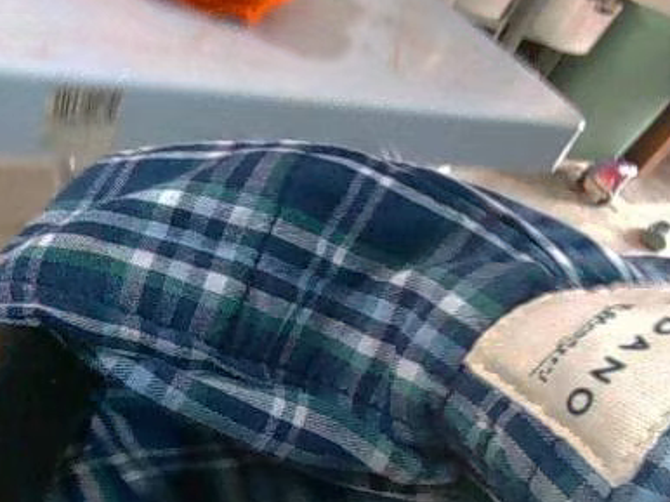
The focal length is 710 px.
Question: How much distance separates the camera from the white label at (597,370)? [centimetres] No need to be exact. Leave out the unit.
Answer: 7

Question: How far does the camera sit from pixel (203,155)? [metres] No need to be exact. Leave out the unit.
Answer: 0.10

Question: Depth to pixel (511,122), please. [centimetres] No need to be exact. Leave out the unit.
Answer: 51

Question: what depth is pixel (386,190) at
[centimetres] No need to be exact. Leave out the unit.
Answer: 9

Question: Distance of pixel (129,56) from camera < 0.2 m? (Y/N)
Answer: N

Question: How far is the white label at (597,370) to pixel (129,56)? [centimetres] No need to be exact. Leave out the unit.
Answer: 32

